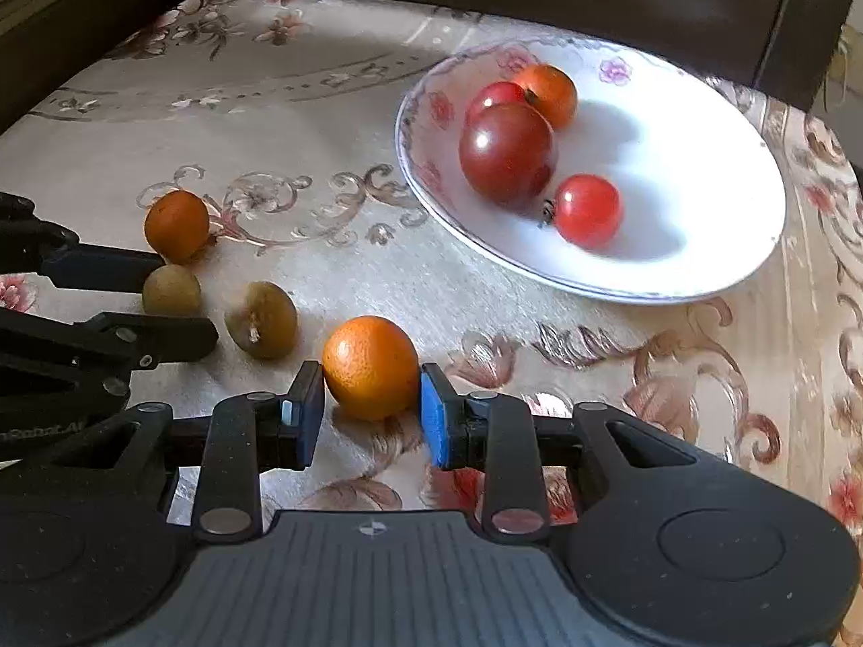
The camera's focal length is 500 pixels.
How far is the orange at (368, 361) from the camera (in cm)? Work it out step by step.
True span ≈ 3.0 cm
Edge pixels: (353, 319), (389, 415)
Span in the image = √((389 - 353)² + (415 - 319)²) = 103 px
Depth = focal length · true span / span in the image = 500 · 3.0 / 103 = 14.6 cm
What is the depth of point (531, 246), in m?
0.194
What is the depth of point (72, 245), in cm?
16.7
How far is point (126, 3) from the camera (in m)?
0.384
